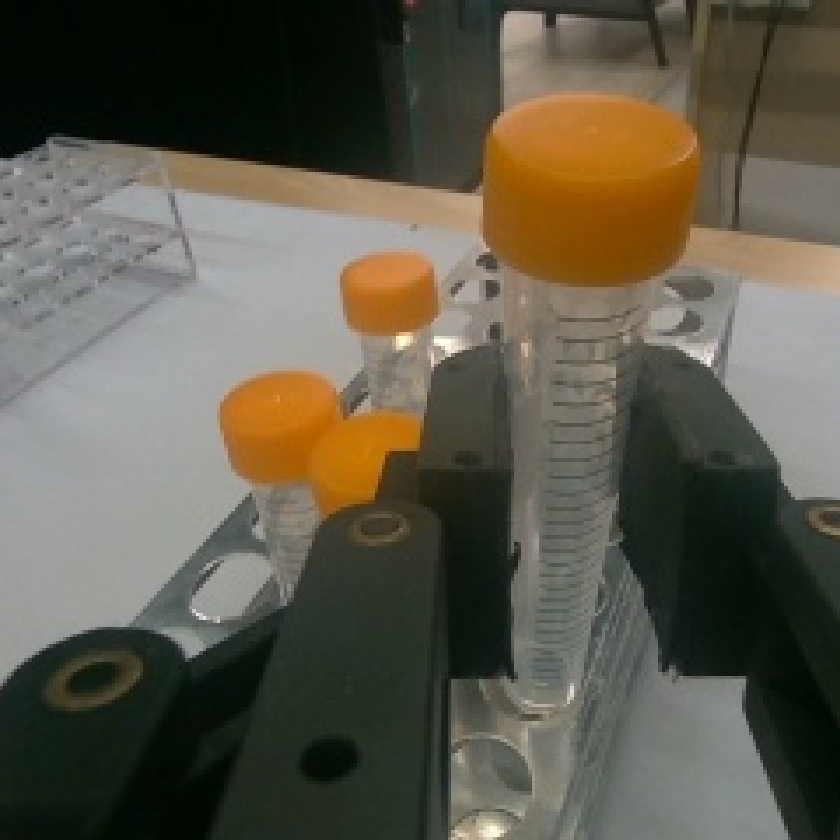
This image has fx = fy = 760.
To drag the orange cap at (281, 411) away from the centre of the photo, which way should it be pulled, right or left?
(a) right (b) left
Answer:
(b) left
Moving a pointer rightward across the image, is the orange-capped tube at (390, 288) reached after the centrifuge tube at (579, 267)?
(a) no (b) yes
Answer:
(a) no
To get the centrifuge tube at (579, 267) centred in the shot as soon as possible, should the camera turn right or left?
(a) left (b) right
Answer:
(b) right
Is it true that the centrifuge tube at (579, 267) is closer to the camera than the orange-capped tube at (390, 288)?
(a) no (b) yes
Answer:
(b) yes
